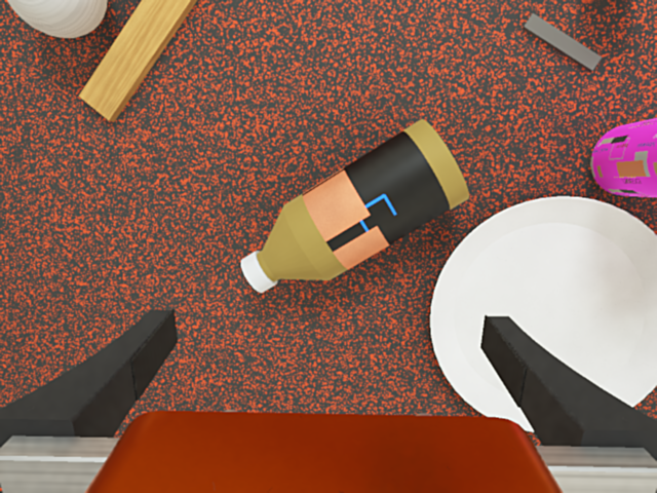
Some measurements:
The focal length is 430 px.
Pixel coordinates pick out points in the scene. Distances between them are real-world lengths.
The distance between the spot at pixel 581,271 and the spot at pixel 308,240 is 8.8 inches.
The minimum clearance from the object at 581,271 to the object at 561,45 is 3.7 inches.
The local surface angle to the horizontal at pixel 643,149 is 90 degrees.
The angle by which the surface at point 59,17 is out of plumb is 28 degrees.
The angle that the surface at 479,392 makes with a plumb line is 58 degrees.
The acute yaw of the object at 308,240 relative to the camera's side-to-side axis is 32 degrees.
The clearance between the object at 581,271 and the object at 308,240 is 1.1 inches.
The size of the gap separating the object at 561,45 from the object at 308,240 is 4.2 inches.
